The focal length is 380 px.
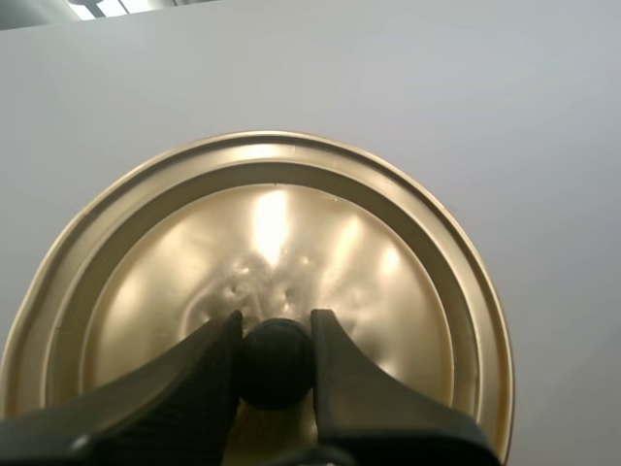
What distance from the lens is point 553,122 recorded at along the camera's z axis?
408 millimetres

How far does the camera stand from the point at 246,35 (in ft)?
1.285

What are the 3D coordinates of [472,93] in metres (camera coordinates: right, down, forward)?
(0.165, -0.148, 0.401)

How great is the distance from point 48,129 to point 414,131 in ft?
1.233

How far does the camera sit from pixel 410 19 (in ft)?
1.299

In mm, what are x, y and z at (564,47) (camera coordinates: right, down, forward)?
(267, -201, 404)

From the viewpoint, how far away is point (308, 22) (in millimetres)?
394

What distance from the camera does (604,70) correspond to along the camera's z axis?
16.11 inches

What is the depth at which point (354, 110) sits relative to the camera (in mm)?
395

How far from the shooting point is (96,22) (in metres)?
0.385

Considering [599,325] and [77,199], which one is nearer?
[77,199]

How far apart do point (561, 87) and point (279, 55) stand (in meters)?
0.306

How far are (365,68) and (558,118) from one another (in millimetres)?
219

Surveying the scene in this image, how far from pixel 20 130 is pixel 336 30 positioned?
1.103ft

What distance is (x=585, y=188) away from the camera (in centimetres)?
41.6

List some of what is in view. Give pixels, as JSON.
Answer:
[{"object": "gold lid", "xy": [292, 222]}]
